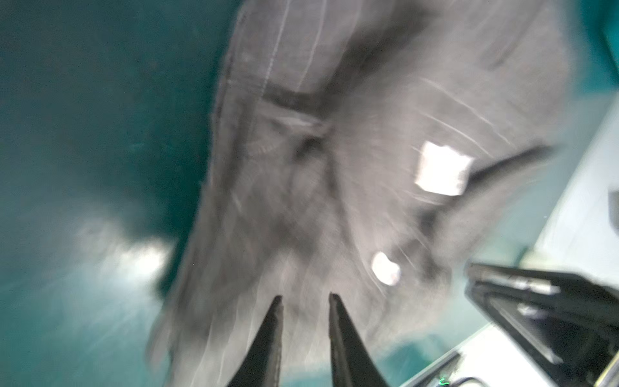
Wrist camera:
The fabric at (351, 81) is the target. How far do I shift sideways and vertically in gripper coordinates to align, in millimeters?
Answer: Right: 20 mm; up: 84 mm
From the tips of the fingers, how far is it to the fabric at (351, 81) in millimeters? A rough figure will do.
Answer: About 95 mm
